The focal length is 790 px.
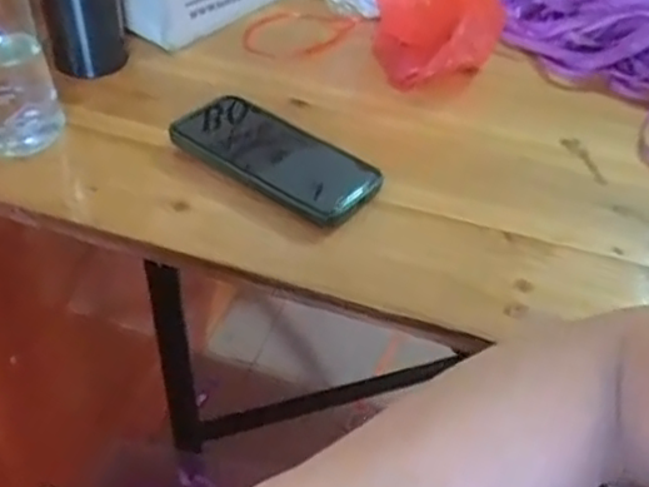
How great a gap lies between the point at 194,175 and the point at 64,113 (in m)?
0.130

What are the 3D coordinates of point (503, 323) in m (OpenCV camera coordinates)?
(0.117, 0.052, 0.514)

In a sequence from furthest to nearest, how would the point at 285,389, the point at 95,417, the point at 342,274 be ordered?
the point at 285,389
the point at 95,417
the point at 342,274

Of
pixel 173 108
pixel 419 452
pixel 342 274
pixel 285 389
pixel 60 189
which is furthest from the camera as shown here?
pixel 285 389

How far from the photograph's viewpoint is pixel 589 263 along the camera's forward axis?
0.562 meters

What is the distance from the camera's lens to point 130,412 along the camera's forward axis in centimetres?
117.1

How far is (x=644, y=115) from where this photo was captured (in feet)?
2.305

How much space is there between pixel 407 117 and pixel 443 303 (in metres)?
0.219

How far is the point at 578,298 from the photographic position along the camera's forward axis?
540 millimetres

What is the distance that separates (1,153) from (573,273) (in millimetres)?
445

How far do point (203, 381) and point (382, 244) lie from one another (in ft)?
3.042

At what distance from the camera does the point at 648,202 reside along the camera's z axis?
0.616m

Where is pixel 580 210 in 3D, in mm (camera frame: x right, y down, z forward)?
(199, -25, 603)

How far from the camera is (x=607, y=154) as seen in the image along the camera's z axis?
0.655 meters

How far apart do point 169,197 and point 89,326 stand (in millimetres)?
638

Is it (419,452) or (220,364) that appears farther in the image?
(220,364)

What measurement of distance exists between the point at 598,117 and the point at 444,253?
0.247 m

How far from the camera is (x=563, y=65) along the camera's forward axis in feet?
2.487

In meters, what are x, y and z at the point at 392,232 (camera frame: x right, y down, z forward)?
(0.049, -0.008, 0.571)

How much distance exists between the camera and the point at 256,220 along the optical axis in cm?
58.3

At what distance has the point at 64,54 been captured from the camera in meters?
0.721

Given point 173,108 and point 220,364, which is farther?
point 220,364
